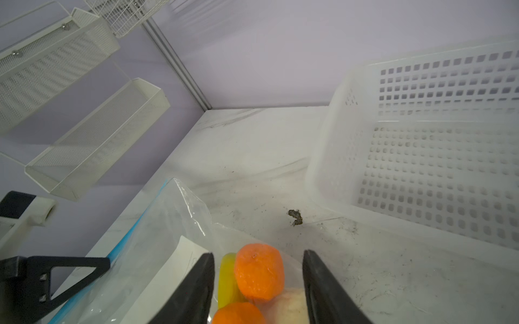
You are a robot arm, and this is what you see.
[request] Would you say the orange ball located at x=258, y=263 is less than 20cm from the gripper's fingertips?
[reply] yes
